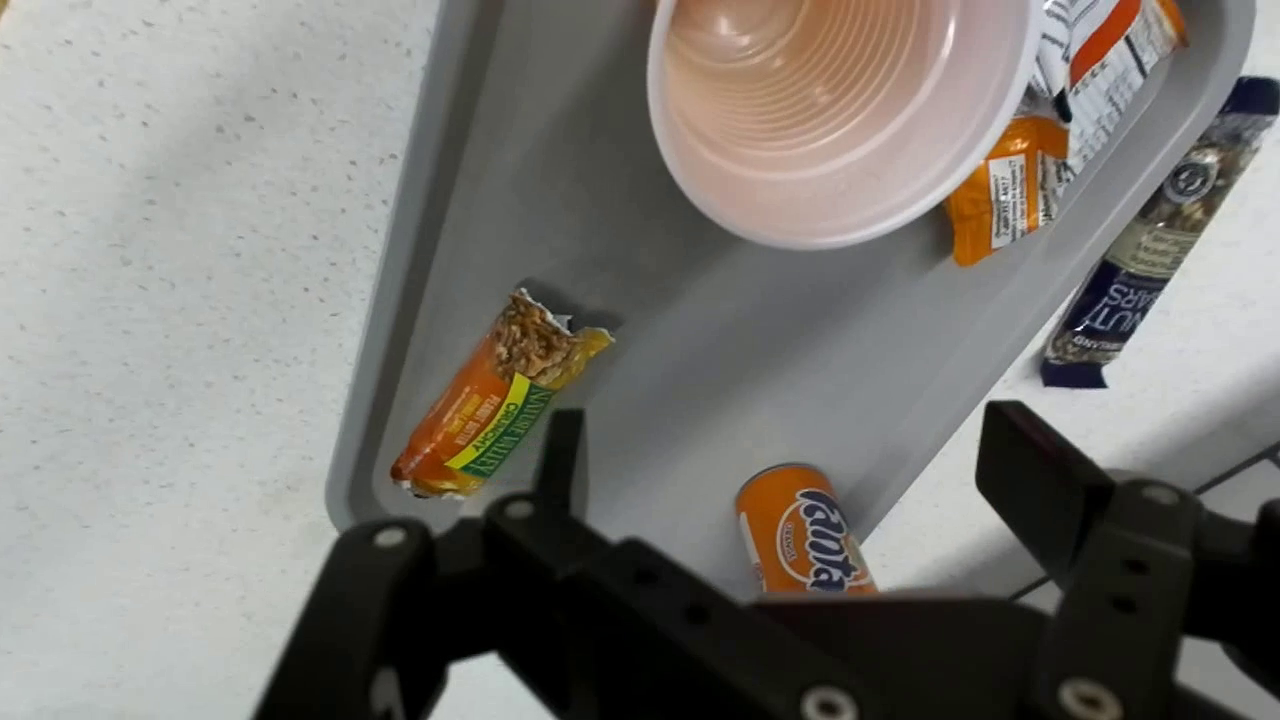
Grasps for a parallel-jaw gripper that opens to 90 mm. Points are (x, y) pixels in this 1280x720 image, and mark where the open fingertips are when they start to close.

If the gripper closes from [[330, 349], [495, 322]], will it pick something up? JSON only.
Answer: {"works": false, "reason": "finger_hits_object"}

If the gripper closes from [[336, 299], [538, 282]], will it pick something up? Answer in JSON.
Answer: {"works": false, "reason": "finger_hits_object"}

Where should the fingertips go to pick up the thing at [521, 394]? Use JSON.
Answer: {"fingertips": [[432, 366], [546, 417]]}

